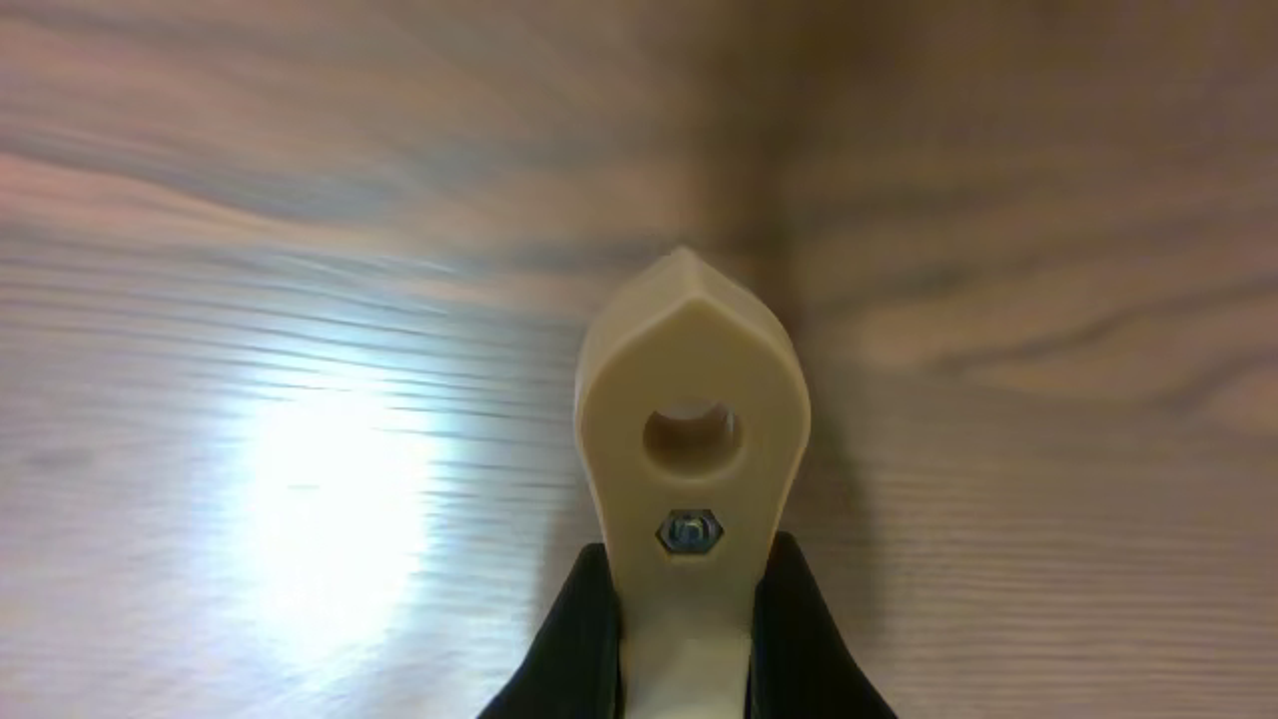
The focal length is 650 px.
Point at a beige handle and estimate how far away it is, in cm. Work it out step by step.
Location: (707, 448)
Opposite edges: (592, 484), (789, 484)
Span in the image = 789 − 592 = 197 px
True span ≈ 2.2 cm
Distance from the camera = focal length × true span ÷ span in the image = 650 × 2.2 ÷ 197 = 7.3 cm
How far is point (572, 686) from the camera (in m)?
0.061
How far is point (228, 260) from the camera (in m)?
0.156
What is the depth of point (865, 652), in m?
0.199
